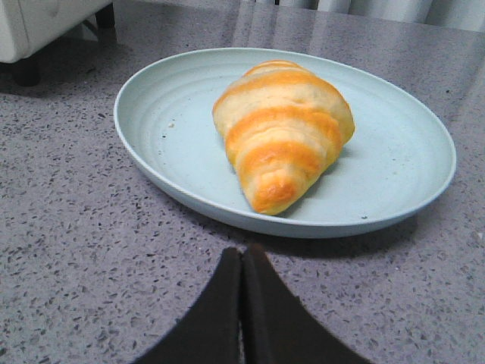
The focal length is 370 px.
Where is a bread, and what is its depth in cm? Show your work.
Pixel: (284, 129)
Edges: (233, 168), (333, 84)
Apparent size = sqrt((333 - 233)^2 + (168 - 84)^2) = 131 px
Actual size: about 7.4 cm
Distance = focal length * actual size / apparent size = 370 * 7.4 / 131 = 20.9 cm
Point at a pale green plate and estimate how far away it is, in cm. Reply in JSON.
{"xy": [175, 145], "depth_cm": 23.1}
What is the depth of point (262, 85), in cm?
20.7
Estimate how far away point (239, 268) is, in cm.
9.8
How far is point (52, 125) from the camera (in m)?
0.238
